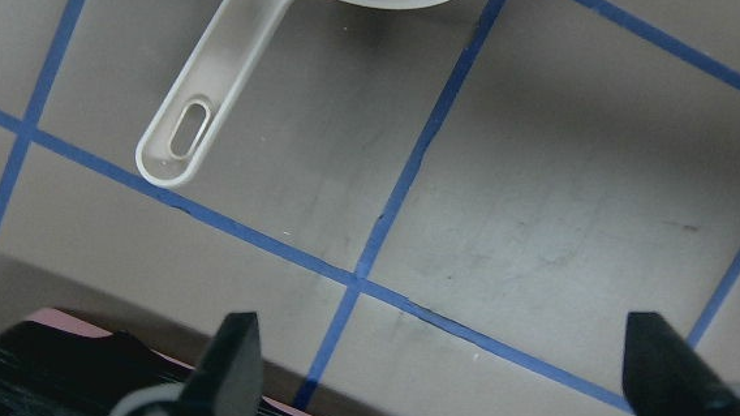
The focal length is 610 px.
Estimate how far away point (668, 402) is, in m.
0.119
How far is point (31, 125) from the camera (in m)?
0.396
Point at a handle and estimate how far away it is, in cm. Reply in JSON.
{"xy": [181, 133], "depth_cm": 35.1}
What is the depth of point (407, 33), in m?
0.392
